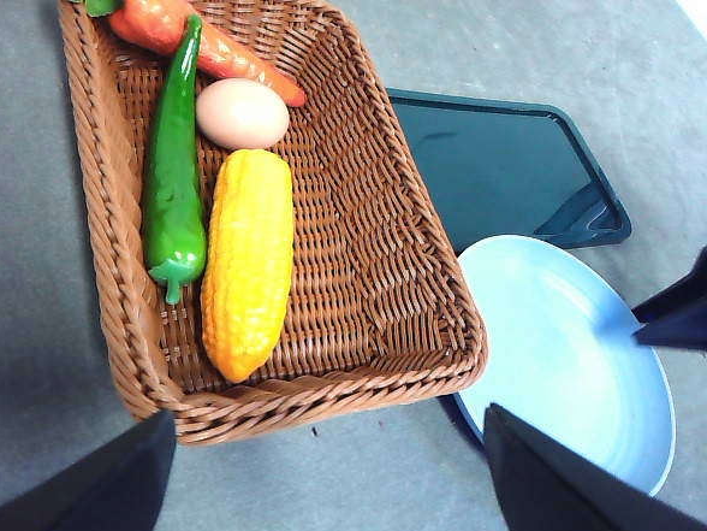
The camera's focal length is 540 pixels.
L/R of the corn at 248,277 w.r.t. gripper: Left
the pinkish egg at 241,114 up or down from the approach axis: Up
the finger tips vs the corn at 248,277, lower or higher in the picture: Lower
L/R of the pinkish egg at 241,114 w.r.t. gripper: Left
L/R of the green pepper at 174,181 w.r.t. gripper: Left
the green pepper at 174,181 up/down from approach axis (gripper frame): Up 22 mm
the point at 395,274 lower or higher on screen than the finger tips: Higher
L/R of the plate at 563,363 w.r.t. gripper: Right
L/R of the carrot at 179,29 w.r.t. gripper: Left
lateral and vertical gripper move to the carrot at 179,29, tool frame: Left 92 mm, up 102 mm
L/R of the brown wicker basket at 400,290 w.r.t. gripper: Right
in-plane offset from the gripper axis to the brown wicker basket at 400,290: Right 42 mm, down 48 mm
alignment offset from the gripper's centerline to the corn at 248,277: Left 43 mm, down 20 mm
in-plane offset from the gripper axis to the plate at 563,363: Right 174 mm, down 126 mm
